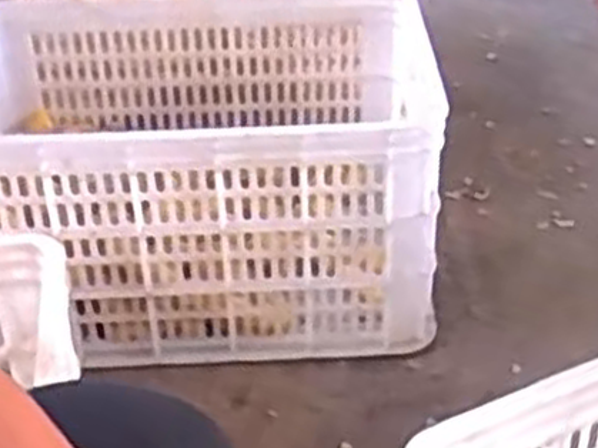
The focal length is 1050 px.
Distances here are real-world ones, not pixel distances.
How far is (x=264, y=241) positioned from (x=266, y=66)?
33.9 cm

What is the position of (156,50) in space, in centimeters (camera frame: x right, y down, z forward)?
(-17.8, -21.6, 131.7)

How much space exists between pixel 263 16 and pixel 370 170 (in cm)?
37.7

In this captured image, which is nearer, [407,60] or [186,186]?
[186,186]

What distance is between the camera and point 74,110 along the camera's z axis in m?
1.354

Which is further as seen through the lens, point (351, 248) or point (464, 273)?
point (464, 273)

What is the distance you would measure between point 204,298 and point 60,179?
0.654 ft

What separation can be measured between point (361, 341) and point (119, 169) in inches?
12.97

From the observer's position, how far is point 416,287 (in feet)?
3.701

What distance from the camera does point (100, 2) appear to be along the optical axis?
4.262 ft

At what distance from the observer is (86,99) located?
1.343 m

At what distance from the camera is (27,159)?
1008 mm

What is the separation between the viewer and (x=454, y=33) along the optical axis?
1.802 metres

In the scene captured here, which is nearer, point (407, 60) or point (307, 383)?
point (307, 383)

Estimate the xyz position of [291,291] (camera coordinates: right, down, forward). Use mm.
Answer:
(-7, 71, 1117)

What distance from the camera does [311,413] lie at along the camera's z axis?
108.2cm

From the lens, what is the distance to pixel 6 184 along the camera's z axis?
102.8 centimetres

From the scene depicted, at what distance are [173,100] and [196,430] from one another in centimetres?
96.5

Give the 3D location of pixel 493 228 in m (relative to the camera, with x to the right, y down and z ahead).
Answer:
(0.256, 0.007, 1.378)

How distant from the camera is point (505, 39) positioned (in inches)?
70.87

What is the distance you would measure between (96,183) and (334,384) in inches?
12.92
